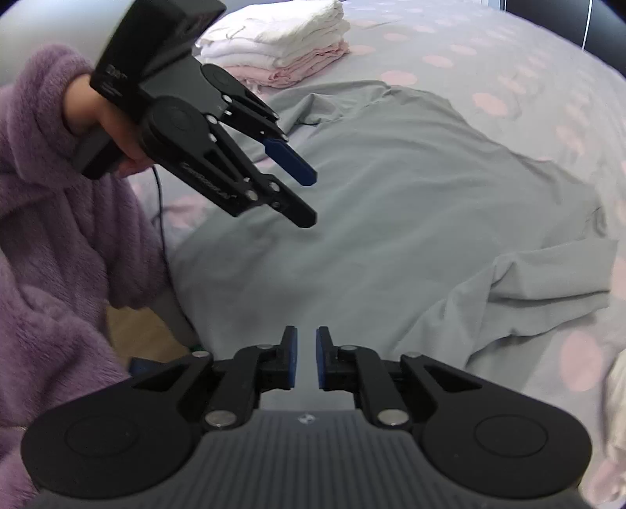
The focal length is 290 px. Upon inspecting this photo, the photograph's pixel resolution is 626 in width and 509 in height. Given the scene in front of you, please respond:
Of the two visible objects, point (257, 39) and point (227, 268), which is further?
point (257, 39)

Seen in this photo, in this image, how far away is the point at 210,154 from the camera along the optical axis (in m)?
0.155

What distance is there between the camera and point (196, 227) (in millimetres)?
370

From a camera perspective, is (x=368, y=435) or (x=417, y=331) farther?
(x=417, y=331)

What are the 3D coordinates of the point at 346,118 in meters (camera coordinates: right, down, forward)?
(0.061, -0.225, 0.414)

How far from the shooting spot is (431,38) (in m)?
0.570

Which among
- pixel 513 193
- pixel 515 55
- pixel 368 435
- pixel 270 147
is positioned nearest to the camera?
pixel 368 435

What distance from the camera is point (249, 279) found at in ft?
1.035

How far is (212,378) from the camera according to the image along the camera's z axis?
3.22 inches

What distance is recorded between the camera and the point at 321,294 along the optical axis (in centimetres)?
29.2

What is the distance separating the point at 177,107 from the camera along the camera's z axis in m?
0.143

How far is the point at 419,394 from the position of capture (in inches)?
2.69

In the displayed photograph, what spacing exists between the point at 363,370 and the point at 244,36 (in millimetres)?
596

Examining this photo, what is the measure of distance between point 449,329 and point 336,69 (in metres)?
0.542

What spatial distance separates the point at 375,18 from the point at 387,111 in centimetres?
64.7

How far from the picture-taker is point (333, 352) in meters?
0.100

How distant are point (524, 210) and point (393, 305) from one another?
21.9 cm

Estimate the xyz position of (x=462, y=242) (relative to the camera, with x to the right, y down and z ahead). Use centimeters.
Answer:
(16.8, -2.4, 28.7)

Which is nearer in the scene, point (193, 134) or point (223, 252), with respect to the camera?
point (193, 134)

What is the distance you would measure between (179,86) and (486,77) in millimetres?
620

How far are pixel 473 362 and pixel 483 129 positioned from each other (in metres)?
0.357

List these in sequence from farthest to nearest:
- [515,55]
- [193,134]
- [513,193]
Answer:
1. [515,55]
2. [513,193]
3. [193,134]

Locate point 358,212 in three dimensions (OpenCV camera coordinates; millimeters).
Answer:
(58, -59, 326)
